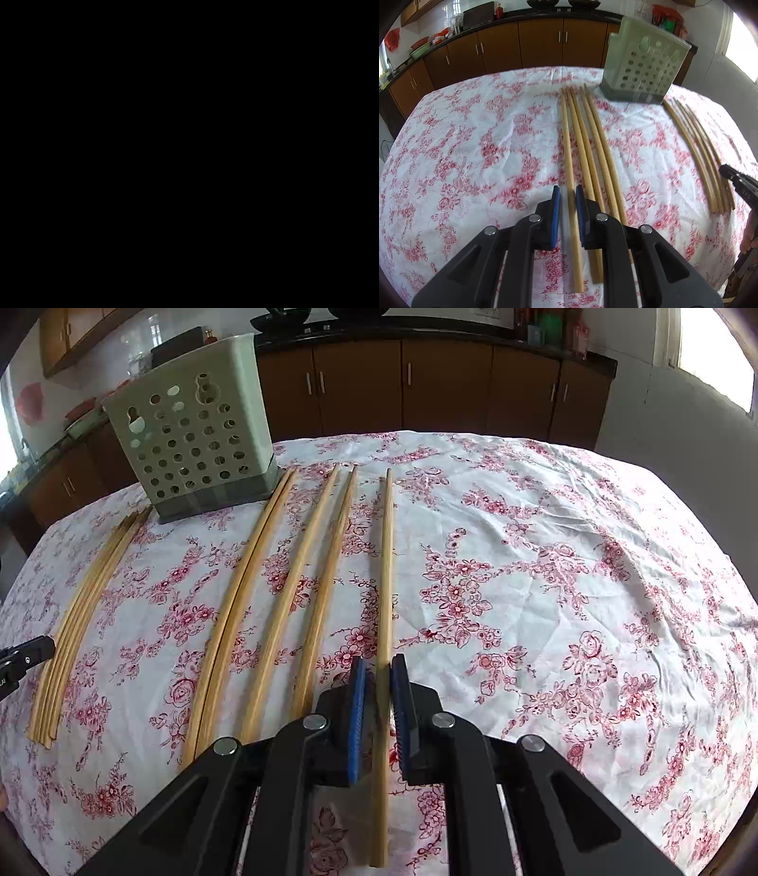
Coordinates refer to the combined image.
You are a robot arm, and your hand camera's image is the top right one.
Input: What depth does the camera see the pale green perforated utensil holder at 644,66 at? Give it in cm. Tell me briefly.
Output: About 16.9 centimetres.
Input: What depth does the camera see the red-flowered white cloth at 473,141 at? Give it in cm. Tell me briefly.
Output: About 16.2 centimetres.
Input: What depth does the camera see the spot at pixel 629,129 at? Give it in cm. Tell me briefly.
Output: About 19.0 centimetres.
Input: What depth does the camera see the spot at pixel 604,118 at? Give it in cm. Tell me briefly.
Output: About 19.9 centimetres.
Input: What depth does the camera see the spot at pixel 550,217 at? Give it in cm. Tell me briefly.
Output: About 7.7 centimetres.
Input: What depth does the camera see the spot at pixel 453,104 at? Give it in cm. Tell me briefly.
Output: About 21.1 centimetres.
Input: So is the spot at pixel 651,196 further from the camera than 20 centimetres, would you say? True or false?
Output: False
